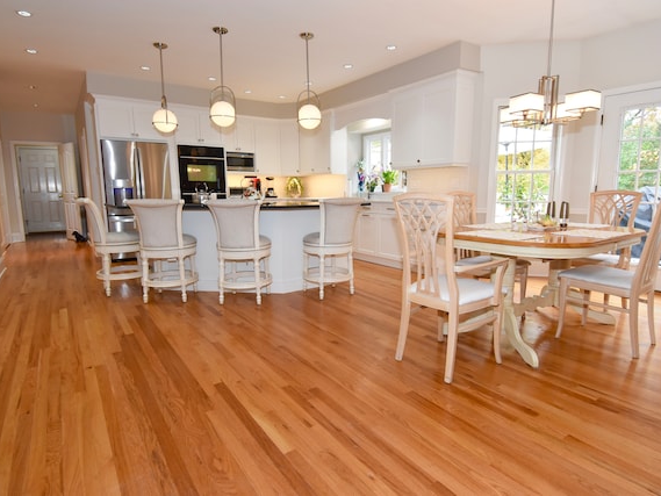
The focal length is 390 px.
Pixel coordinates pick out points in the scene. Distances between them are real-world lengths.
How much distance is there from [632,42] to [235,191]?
5.84m

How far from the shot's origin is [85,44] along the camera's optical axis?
4352 mm

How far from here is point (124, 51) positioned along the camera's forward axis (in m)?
4.58

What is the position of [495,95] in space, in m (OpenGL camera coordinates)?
(1.94, 1.79, -4.60)

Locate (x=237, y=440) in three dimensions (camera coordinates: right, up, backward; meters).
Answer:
(-0.41, -0.86, -1.73)

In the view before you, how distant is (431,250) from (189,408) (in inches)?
60.7

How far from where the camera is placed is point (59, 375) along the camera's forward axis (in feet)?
7.69

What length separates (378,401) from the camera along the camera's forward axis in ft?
6.71

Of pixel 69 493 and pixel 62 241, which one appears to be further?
pixel 62 241

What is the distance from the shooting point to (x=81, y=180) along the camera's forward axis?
8.85 m

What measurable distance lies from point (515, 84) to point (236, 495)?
4.88 m

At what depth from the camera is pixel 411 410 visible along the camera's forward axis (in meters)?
1.96

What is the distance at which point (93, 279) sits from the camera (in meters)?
4.84

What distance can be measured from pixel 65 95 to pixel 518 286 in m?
7.92

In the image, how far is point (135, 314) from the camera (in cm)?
349

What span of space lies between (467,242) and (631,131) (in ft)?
10.5

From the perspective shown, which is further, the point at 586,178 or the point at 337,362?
the point at 586,178

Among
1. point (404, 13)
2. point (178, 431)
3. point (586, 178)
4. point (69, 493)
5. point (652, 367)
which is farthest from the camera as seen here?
point (586, 178)

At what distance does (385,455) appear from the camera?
1.63m

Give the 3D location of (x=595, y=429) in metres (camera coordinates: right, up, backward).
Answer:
(1.22, -0.83, -1.80)

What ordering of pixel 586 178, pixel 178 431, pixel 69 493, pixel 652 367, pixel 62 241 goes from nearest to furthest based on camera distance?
pixel 69 493, pixel 178 431, pixel 652 367, pixel 586 178, pixel 62 241

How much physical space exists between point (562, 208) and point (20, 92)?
8.32m

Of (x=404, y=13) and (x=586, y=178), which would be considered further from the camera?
(x=586, y=178)
